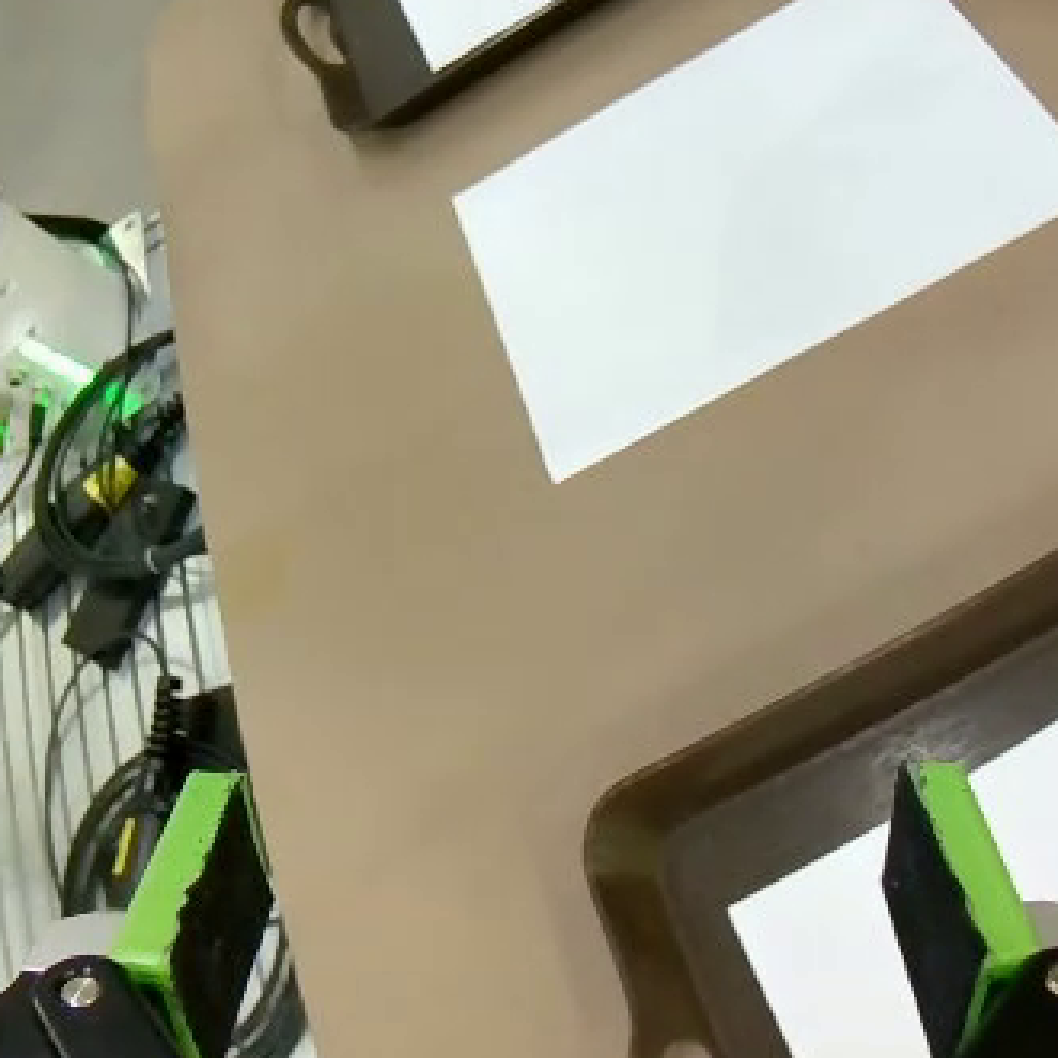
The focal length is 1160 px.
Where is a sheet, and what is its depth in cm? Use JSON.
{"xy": [851, 152], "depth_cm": 55.7}
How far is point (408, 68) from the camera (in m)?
0.728
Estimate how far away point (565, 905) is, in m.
0.454
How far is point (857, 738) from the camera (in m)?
0.430
